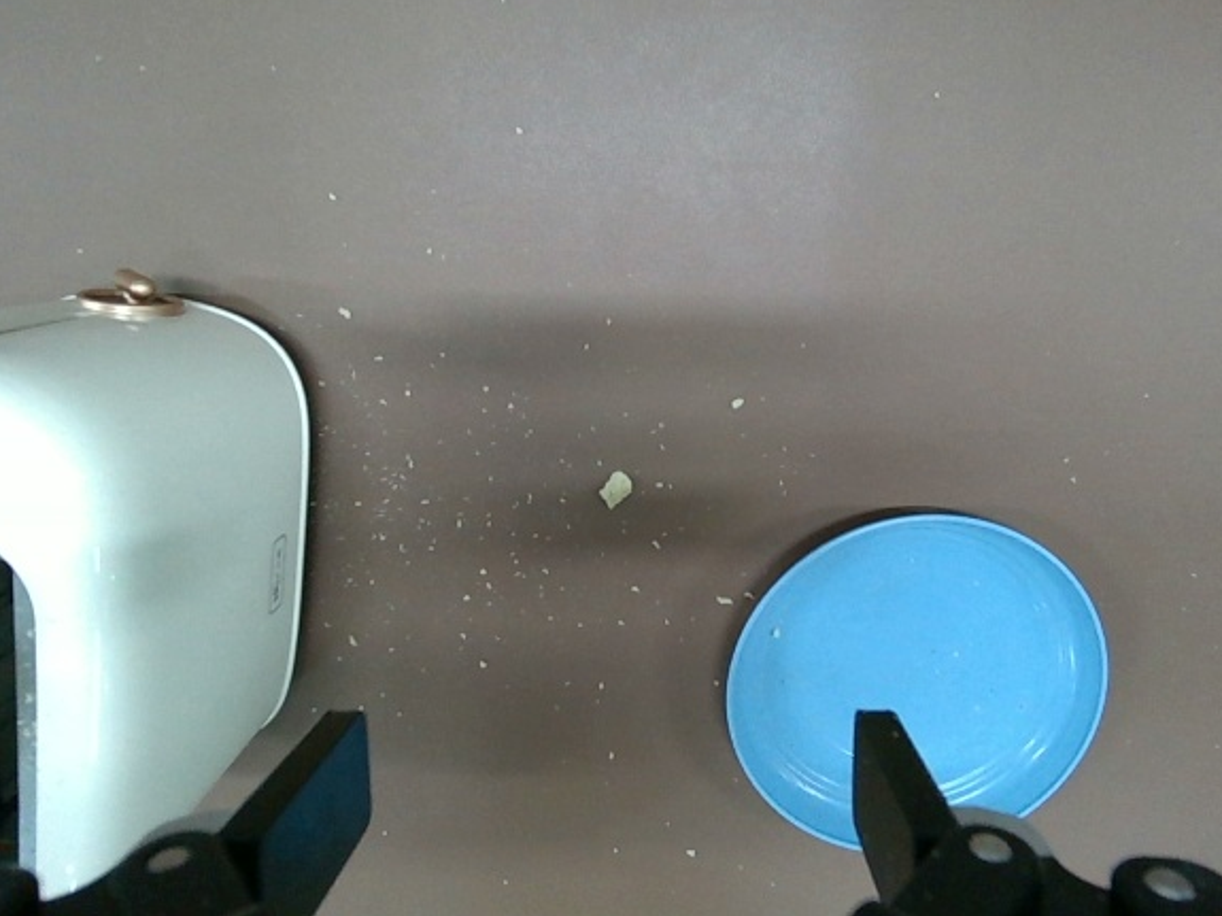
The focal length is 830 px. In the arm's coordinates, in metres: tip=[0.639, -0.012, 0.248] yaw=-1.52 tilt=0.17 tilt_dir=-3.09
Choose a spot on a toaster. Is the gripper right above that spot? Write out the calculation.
Toaster: at (145, 417)
Going straight down, the gripper lands at: (644, 409)
Gap right in the image ≈ -0.169 m
Gap up in the image ≈ 0.033 m
Image right, in the arm's axes = (cos(yaw), sin(yaw)) = (cos(-1.52), sin(-1.52)) = (0.051, -0.999)
Image up, in the arm's axes = (-sin(yaw), cos(yaw)) = (0.999, 0.051)
Move = gap right × image right + gap up × image up = -0.169 × (0.051, -0.999) + 0.033 × (0.999, 0.051) = (0.024, 0.171) m
Target = tip + move = (0.639, -0.012) + (0.024, 0.171) = (0.663, 0.159) m
Distance to move = √(0.024² + 0.171²) = 0.173 m
Lined up (within 0.02 m)? 0.173 ≥ 0.02, so no
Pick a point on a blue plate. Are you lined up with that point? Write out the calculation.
Blue plate: at (940, 619)
Going straight down, the gripper lands at: (644, 409)
Gap right in the image ≈ 0.153 m
Gap up in the image ≈ -0.117 m
Image right, in the arm's axes = (cos(yaw), sin(yaw)) = (cos(-1.52), sin(-1.52)) = (0.051, -0.999)
Image up, in the arm's axes = (-sin(yaw), cos(yaw)) = (0.999, 0.051)
Move = gap right × image right + gap up × image up = 0.153 × (0.051, -0.999) + (-0.117) × (0.999, 0.051) = (-0.109, -0.159) m
Target = tip + move = (0.639, -0.012) + (-0.109, -0.159) = (0.530, -0.171) m
Distance to move = √((-0.109)² + (-0.159)²) = 0.193 m
Lined up (within 0.02 m)? 0.193 ≥ 0.02, so no
